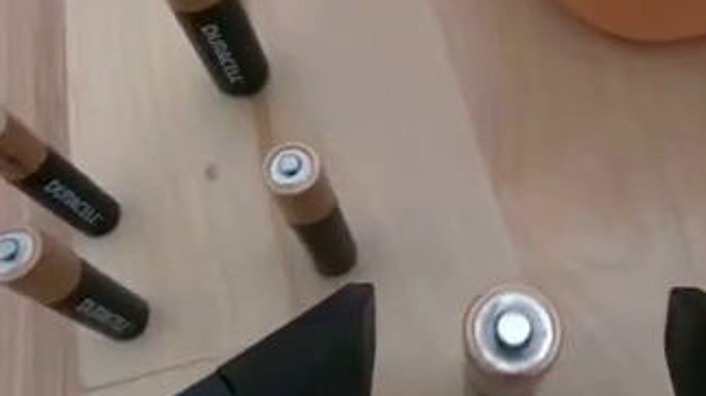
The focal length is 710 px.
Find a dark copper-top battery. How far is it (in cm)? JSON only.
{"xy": [510, 320], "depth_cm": 9.7}
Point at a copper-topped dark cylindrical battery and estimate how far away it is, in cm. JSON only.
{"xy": [29, 261], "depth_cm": 10.8}
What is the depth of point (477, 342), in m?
0.10
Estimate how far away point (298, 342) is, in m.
0.08
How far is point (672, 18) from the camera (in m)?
0.16
